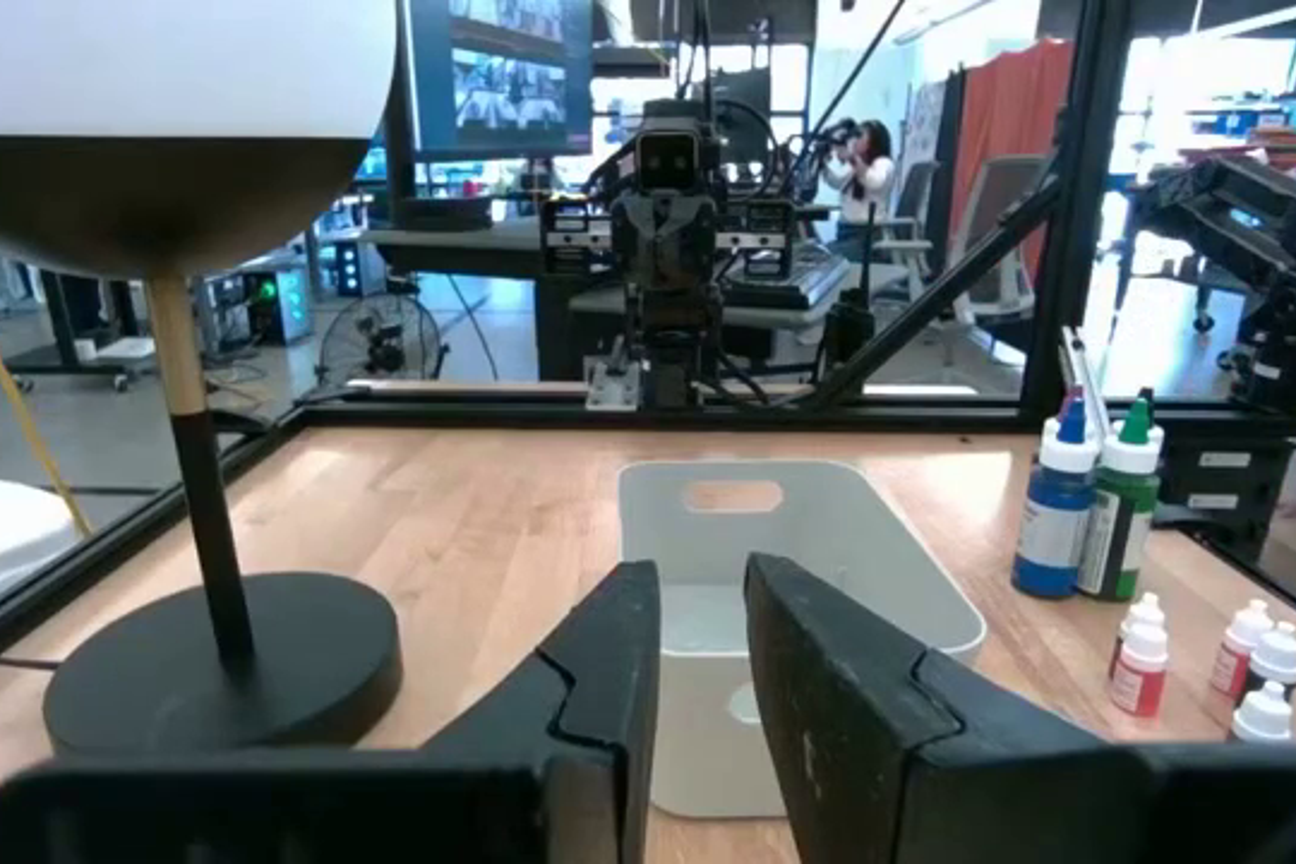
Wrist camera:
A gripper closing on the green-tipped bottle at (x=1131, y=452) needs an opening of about 35 millimetres.
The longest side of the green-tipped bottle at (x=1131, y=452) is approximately 116 millimetres.
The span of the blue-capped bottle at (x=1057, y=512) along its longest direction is 116 millimetres.
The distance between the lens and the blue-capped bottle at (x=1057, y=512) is 427 millimetres.
